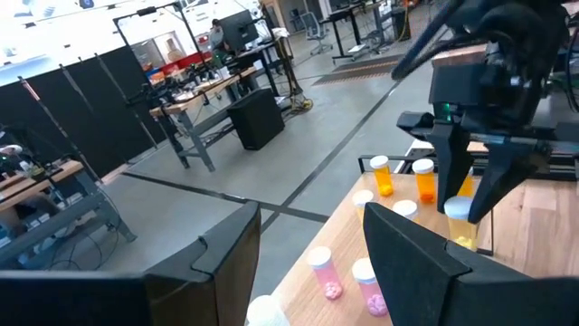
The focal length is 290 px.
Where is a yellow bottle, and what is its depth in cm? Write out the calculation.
Location: (378, 162)
Edge pixels: (378, 155), (385, 196)
Size in the image = √((385 − 378)² + (196 − 155)²) = 42 px
Actual size ≈ 6.6 cm
Depth = focal length × actual size ÷ size in the image = 290 × 6.6 ÷ 42 = 45.6 cm
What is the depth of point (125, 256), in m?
2.448
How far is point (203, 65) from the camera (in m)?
3.703
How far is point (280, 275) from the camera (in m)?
1.721
